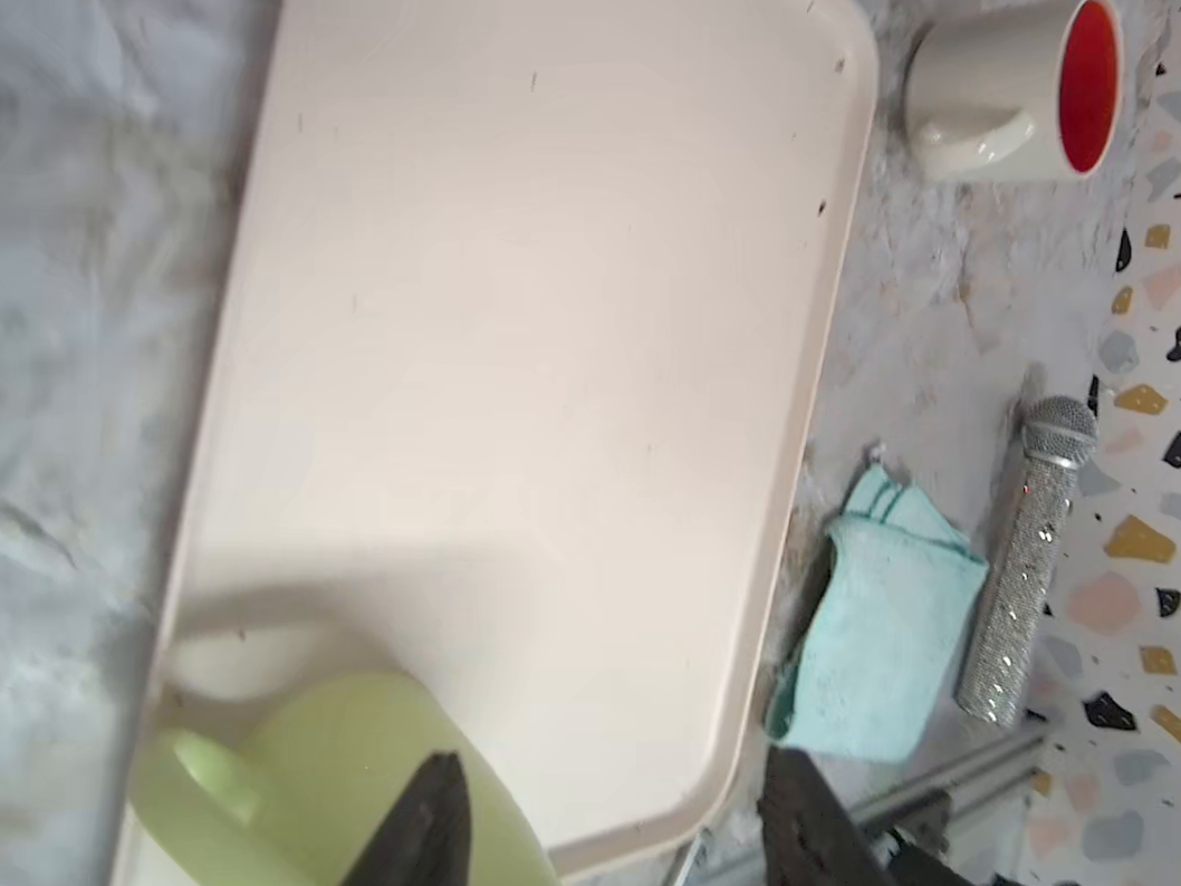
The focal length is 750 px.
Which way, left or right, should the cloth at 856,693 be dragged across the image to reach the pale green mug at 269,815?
left
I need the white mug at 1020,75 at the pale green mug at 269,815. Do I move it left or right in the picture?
left
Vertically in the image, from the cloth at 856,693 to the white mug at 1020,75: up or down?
up
